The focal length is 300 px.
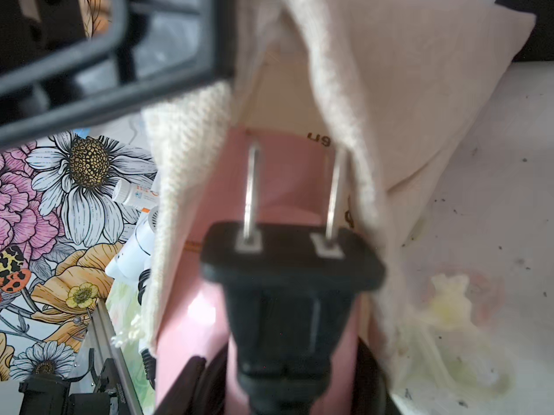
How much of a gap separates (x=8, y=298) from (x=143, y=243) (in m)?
0.38

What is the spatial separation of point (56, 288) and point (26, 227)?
0.13 meters

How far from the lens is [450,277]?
0.618 feet

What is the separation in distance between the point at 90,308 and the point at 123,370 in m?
0.26

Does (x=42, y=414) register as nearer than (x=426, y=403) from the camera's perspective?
No

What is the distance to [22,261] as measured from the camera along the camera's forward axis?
1.882 ft

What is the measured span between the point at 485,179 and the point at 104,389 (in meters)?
0.58

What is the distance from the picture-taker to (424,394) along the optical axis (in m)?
0.18

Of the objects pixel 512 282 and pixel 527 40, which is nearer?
pixel 512 282

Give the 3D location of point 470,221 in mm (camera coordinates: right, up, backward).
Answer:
(123, -8, -190)

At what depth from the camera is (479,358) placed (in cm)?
16.7

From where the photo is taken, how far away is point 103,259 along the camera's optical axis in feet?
2.17

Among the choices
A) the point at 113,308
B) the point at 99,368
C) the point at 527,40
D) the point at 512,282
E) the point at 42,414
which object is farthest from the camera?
the point at 113,308

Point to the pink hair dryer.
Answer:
(282,184)

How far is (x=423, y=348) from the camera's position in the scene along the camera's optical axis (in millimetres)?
187

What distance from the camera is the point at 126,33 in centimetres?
4.1

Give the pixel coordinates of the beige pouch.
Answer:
[397, 62]

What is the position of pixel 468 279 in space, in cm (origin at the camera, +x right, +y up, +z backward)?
(11.6, -4.0, -18.1)

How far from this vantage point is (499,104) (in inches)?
7.78
